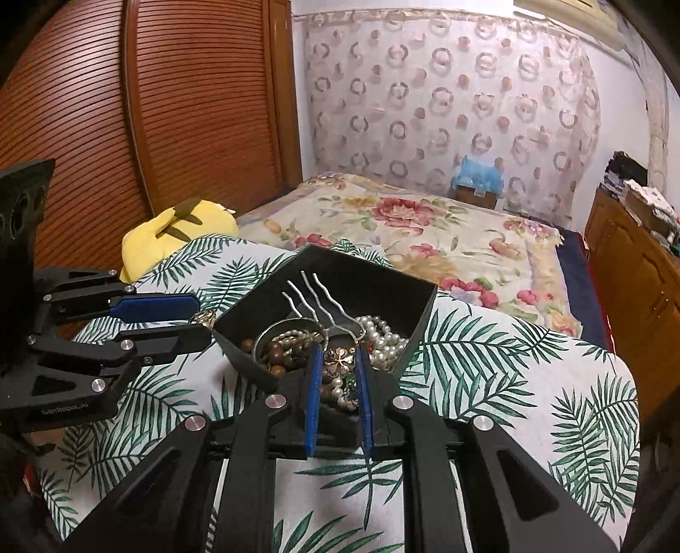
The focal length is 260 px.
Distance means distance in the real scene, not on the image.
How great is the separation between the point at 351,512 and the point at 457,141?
2.05 meters

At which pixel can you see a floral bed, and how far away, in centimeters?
(425, 220), 102.2 centimeters

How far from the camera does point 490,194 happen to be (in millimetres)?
1485

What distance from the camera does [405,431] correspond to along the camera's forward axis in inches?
2.74

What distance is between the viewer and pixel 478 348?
0.692 feet

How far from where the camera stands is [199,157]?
0.81m

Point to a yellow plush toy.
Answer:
[178,233]

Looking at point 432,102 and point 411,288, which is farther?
point 432,102

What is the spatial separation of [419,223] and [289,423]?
1044 mm

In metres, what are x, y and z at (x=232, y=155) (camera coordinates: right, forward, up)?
(-0.459, 0.958, 0.567)

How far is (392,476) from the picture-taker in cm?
13.9

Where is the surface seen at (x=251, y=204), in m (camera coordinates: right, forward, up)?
(-0.419, 1.164, 0.396)

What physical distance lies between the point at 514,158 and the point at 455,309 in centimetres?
185.9

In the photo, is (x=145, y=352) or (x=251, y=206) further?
(x=251, y=206)

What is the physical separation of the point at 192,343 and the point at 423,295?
6.65 inches

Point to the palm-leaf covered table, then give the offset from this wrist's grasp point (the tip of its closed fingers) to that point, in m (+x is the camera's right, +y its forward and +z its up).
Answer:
(510,361), offset (0.154, 0.065, -0.031)

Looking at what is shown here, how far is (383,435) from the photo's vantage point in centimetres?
6.8

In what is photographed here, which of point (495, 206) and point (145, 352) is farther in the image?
point (495, 206)

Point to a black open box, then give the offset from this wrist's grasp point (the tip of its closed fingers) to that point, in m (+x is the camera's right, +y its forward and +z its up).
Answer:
(383,281), offset (0.036, 0.091, 0.041)

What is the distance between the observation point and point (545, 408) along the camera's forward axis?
15.2 centimetres

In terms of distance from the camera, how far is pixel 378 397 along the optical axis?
84 mm
